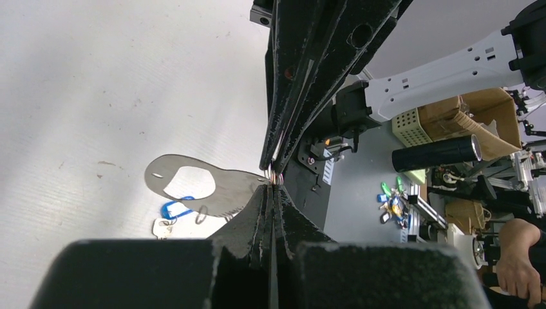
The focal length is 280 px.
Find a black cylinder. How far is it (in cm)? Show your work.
Position in the image: (438, 151)
Opposite edges: (434, 142), (437, 165)
Size in the image = sqrt((437 - 434)^2 + (165 - 142)^2) = 23 px
Physical size ≈ 6.6 cm
Distance = focal length * physical size / size in the image = 280 * 6.6 / 23 = 80.3 cm
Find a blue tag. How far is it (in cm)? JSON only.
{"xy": [174, 208], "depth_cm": 36.3}
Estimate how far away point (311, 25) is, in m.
0.121
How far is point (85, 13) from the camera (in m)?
0.335
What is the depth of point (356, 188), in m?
0.673
